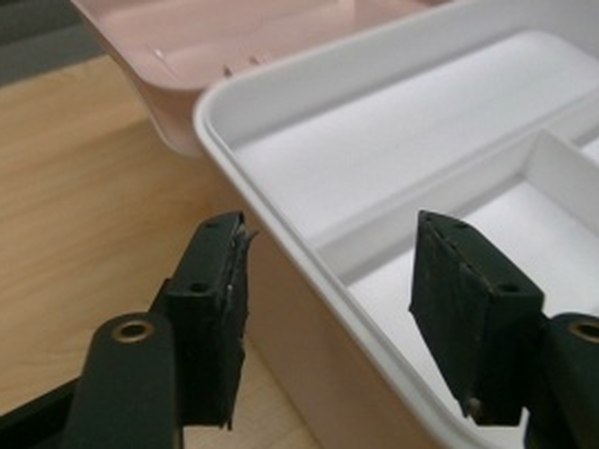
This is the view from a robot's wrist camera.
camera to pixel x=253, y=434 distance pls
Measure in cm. 23 cm
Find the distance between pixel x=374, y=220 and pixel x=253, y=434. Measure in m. 0.13 m
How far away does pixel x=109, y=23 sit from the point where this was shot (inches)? 11 in
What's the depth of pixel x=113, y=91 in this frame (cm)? 37 cm
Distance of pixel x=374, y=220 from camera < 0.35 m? yes
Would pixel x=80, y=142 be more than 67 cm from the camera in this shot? no
